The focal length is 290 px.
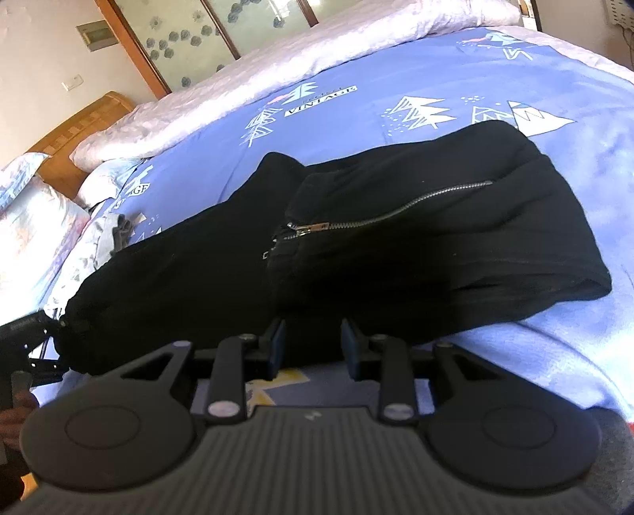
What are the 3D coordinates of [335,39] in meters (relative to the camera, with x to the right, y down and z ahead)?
(0.068, -0.660, 0.730)

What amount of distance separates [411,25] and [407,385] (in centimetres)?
97.1

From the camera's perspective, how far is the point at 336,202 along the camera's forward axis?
0.253 meters

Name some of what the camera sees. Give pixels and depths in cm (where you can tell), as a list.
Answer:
- silver zipper [380, 216]
- wooden headboard [79, 123]: 121.9 cm
- blue bed sheet [357, 115]: 45.6 cm
- pale pink quilt [277, 67]: 79.6 cm

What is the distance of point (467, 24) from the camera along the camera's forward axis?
627mm

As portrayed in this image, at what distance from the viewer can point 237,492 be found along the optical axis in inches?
1.35

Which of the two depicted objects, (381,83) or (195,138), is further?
(195,138)

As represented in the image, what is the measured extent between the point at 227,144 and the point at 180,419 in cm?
68.6

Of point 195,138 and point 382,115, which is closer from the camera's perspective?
point 382,115

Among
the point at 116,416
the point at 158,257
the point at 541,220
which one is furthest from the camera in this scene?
the point at 158,257

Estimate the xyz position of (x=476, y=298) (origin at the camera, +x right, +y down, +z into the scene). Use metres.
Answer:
(0.091, 0.025, 0.146)

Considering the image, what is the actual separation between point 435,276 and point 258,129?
0.575 m

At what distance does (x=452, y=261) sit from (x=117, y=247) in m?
0.560

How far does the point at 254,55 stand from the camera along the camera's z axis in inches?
49.86

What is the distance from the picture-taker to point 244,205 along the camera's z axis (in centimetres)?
33.0

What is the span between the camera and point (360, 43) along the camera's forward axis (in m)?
0.711

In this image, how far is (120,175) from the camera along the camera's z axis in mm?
992

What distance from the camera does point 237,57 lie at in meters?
1.939
